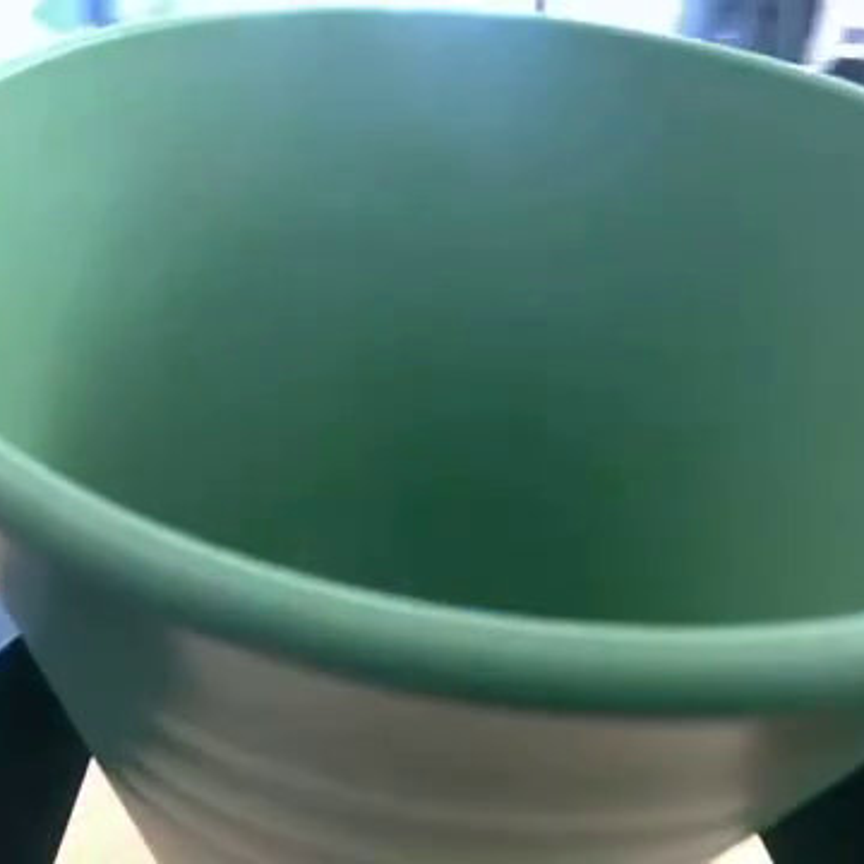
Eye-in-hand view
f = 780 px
gripper lateral delta to the green cup = 0.4 inches to the right.
the green cup ahead of fingertips along the tool axis = 0.4 inches.
